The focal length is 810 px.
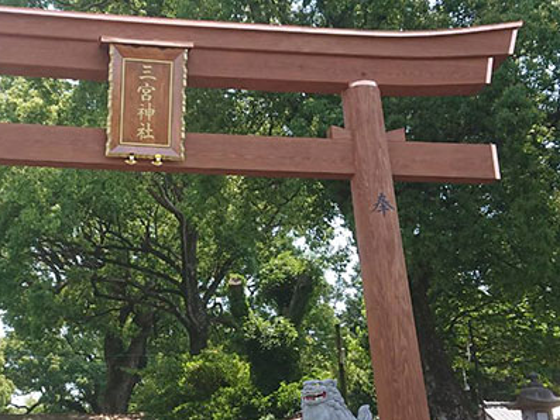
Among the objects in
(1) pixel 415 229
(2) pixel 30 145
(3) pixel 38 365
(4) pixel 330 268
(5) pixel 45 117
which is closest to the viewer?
(2) pixel 30 145

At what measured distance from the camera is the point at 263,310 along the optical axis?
69.6ft

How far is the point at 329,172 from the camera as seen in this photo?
31.9 feet

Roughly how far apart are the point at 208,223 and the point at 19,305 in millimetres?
5421

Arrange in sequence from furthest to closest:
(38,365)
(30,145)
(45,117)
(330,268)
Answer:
(38,365), (330,268), (45,117), (30,145)

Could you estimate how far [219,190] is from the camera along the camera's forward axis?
15440 mm

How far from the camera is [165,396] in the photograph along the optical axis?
17738 mm

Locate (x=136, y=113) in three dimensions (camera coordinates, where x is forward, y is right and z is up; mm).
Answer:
(9185, -1654, 1113)

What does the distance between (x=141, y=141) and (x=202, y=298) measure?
14043 mm

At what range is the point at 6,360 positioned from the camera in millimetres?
33332

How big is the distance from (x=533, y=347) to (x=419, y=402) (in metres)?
10.4

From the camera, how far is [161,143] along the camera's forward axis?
9.21 m

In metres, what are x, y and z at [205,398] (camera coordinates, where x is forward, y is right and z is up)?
(16.80, -1.57, -3.97)

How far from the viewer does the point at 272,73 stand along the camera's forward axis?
32.7 feet

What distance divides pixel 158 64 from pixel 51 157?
1687 millimetres

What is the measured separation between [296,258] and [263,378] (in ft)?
15.8

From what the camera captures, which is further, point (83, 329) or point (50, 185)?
point (83, 329)

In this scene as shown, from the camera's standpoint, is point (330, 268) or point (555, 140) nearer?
point (555, 140)

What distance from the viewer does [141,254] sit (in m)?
22.2

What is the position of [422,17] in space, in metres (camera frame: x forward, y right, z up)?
(13.59, 2.27, 3.11)

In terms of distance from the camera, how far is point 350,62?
33.5 ft

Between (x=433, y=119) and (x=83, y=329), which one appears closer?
(x=433, y=119)

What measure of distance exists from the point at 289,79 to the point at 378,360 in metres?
3.54
